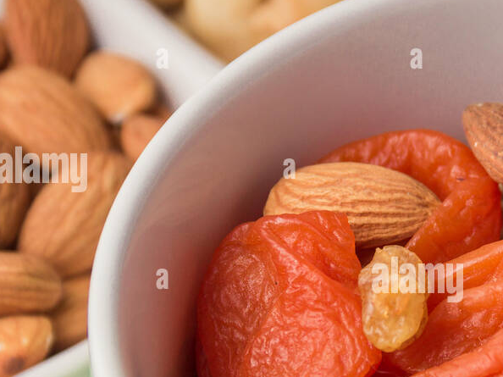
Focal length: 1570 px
Query: What's the depth to the almond located at [357, 200]?
(A) 229 millimeters
(B) 143 millimeters
Result: (A) 229 millimeters
Query: what's the real distance the almond located at [357, 200] to the spot at [185, 198]
Result: 25 millimeters
Query: The spot at [252, 301] — depth?
(A) 410 millimeters
(B) 122 millimeters
(C) 752 millimeters
(D) 223 millimeters
Result: (D) 223 millimeters
Query: How far is the spot at [472, 30] from me, looking through this camera?
(A) 128 millimeters
(B) 445 millimeters
(C) 830 millimeters
(D) 239 millimeters
Result: (D) 239 millimeters
Query: Distance between the spot at [472, 30] and the spot at [252, 301] please
(A) 54 millimeters
(B) 38 millimeters
Result: (A) 54 millimeters
